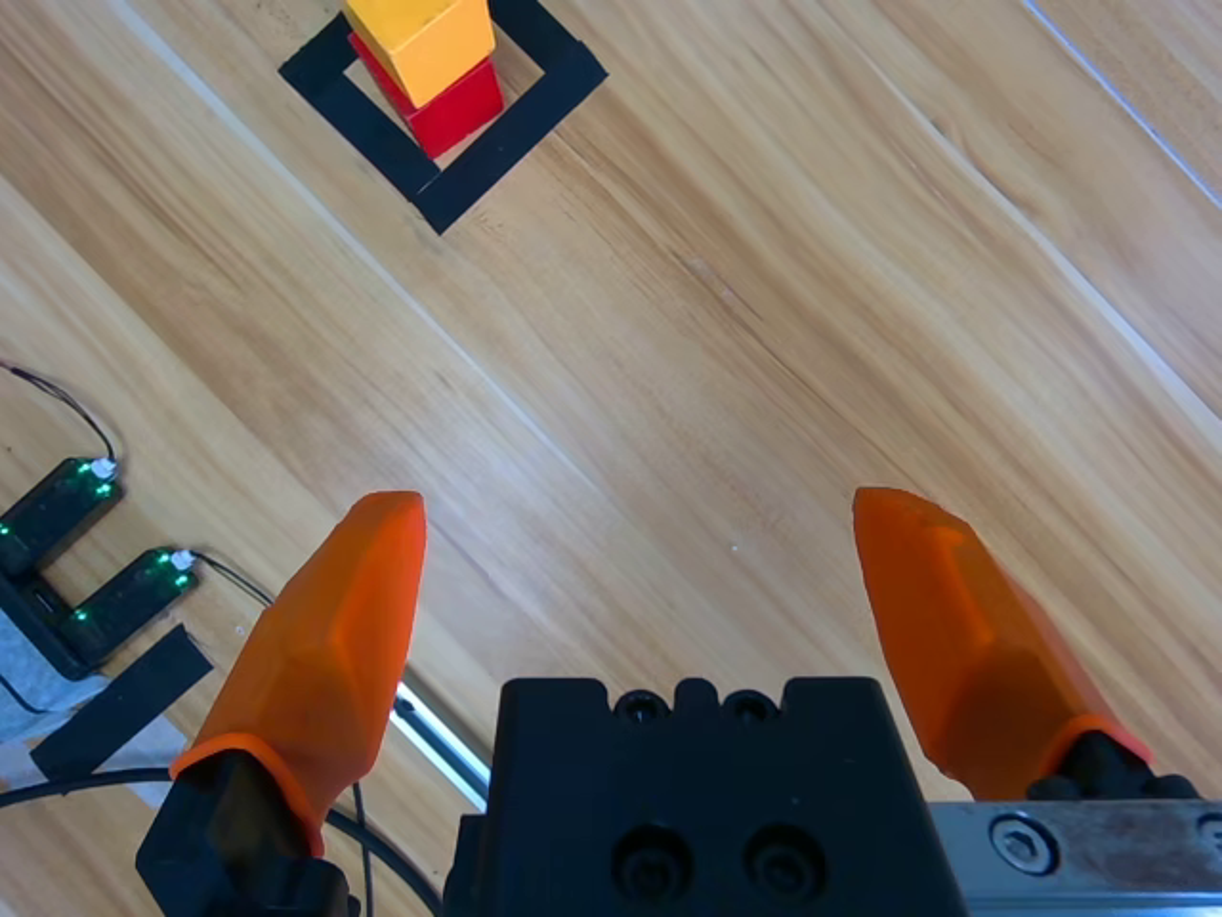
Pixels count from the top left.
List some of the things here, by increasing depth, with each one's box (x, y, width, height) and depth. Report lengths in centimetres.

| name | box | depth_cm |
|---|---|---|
| yellow block | [346, 0, 149, 107] | 25.4 |
| red block | [349, 32, 155, 127] | 30.2 |
| black electronic device | [0, 458, 199, 222] | 31.2 |

